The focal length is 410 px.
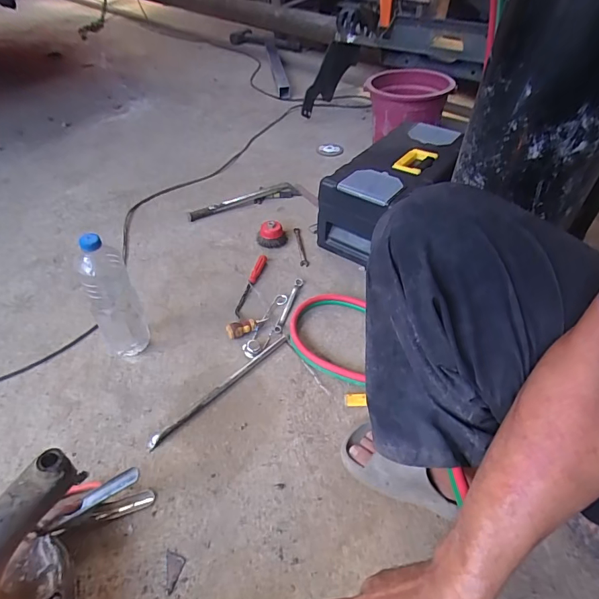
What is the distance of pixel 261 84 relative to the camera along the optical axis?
6.570 feet

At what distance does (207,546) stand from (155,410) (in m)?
0.248

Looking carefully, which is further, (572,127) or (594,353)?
(572,127)

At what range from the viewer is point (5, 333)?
0.847 m

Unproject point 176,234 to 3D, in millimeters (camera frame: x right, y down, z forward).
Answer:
(-329, -176, 1106)

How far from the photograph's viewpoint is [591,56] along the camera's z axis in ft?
1.679

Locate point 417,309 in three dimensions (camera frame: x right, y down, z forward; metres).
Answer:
(0.110, 0.010, 0.384)

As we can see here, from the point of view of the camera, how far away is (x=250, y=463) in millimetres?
672

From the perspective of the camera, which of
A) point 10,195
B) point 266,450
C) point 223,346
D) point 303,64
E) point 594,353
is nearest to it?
point 594,353

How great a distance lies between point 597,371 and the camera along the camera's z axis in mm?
325

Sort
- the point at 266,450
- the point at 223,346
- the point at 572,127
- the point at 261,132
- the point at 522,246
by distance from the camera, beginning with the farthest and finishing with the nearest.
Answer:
the point at 261,132
the point at 223,346
the point at 266,450
the point at 572,127
the point at 522,246

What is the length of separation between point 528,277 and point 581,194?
1.315ft

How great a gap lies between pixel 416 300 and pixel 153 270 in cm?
76.9

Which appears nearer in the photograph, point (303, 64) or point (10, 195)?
point (10, 195)

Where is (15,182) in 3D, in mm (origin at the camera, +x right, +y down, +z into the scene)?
(-844, -346, 1222)

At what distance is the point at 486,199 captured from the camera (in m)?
0.371

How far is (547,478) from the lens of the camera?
330mm

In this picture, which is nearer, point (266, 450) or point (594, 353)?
point (594, 353)

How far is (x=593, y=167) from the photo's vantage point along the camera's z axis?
24.22 inches

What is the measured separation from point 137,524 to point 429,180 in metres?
0.899

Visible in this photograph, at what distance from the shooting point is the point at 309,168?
1.441 m

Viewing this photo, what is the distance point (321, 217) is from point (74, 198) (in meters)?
0.729

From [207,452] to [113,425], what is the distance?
17.4cm
